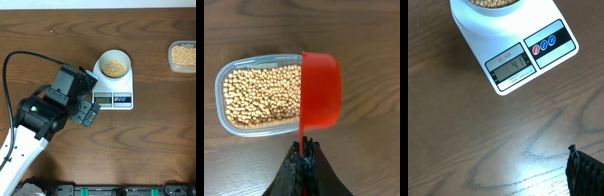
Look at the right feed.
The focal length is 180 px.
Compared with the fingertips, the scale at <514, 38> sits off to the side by 4.6 cm right.
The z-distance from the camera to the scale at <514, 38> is 28.2 cm.
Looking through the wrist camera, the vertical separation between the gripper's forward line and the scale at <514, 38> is 3.4 cm up.
